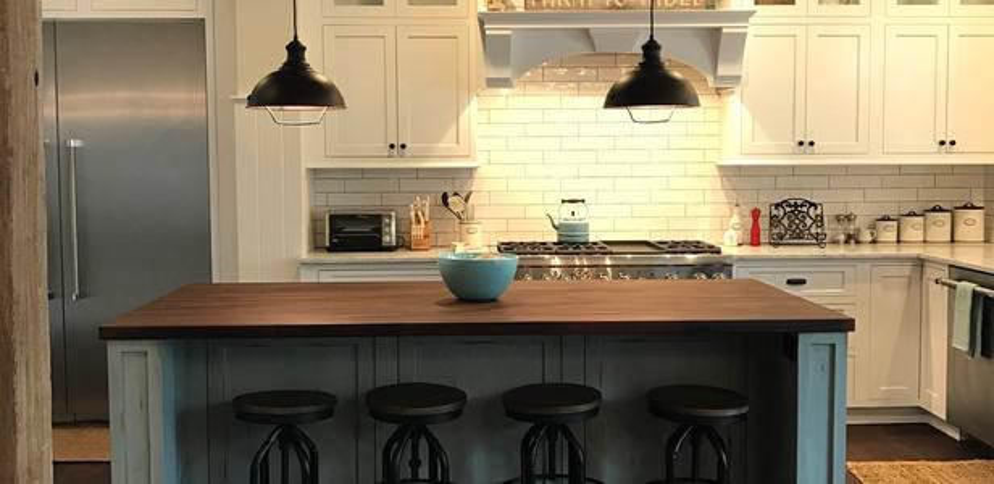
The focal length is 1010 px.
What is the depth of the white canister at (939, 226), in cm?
567.6
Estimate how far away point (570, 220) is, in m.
5.504
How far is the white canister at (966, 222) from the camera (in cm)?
567.2
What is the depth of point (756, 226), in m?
5.668
